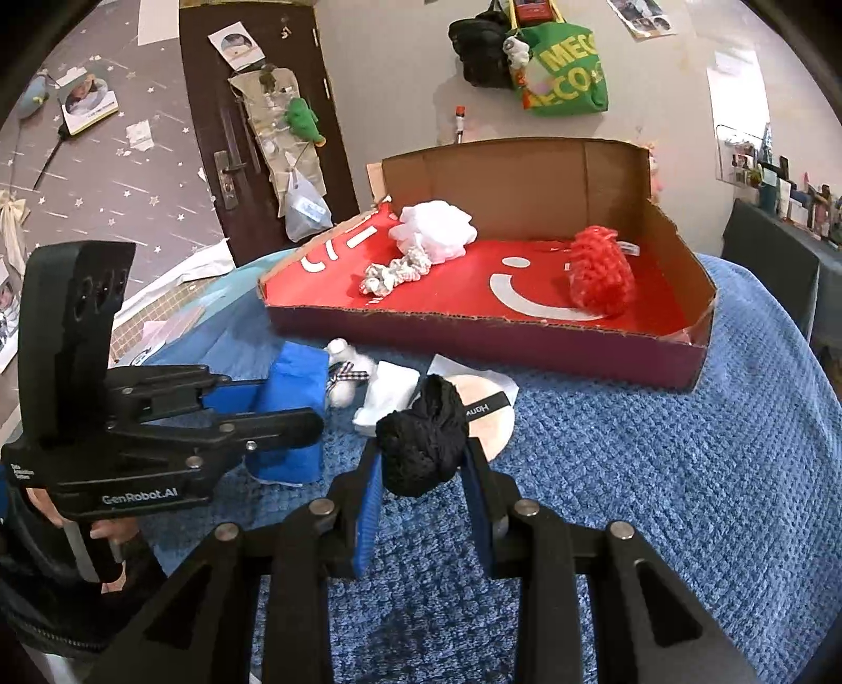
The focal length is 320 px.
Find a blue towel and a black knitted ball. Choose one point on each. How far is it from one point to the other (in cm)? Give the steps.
Blue towel: pixel (658, 474), depth ≈ 12.1 cm
Black knitted ball: pixel (424, 442), depth ≈ 10.4 cm
Gap across the image ≈ 11.9 cm
Depth gap = 12.1 - 10.4 = 1.7 cm
Total distance = sqrt(gap across the image^2 + depth gap^2) = sqrt(11.9^2 + 1.7^2) = 12.0 cm
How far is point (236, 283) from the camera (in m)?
0.55
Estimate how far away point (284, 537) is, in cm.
6.4
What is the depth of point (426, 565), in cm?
11.7
